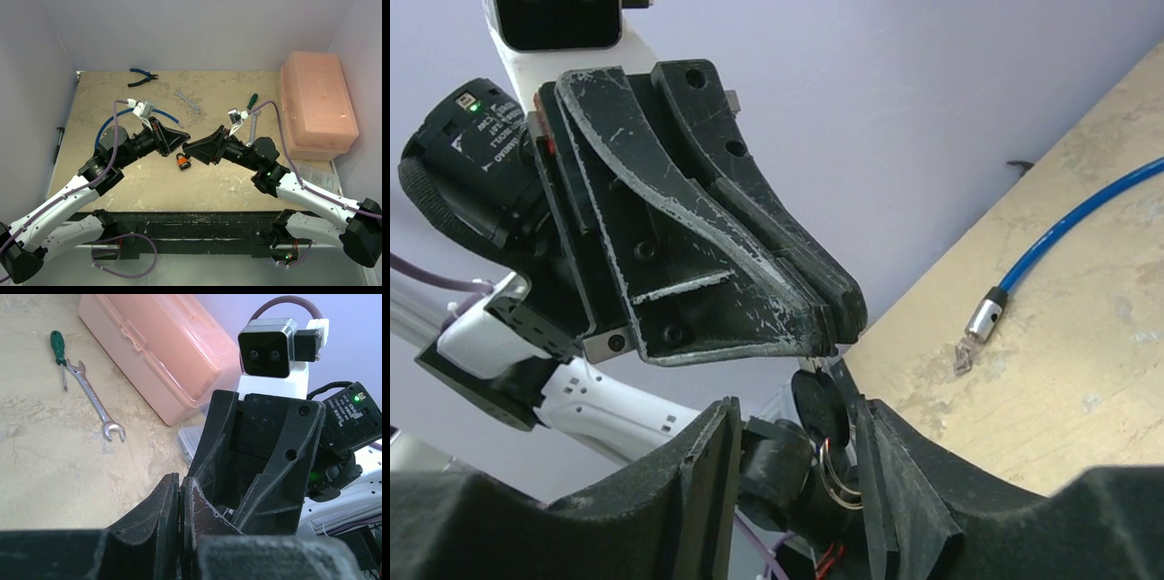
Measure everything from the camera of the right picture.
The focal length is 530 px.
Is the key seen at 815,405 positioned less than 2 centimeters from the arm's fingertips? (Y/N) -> Y.
